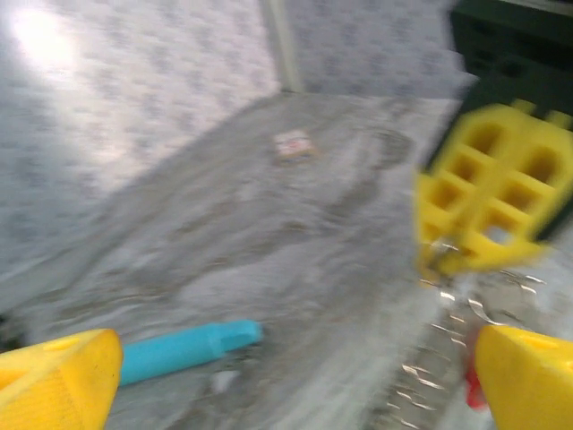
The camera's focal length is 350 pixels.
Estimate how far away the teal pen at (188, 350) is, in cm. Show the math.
Actual span ≈ 3.1 cm
Endpoints: (183, 330), (193, 365)
Apparent span = √((193 − 183)² + (365 − 330)²) = 36 px
Distance from the camera = focal length × actual span / apparent span = 350 × 3.1 / 36 = 30.1 cm
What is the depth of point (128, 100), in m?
0.618
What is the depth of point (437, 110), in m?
0.594
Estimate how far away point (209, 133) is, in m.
0.745
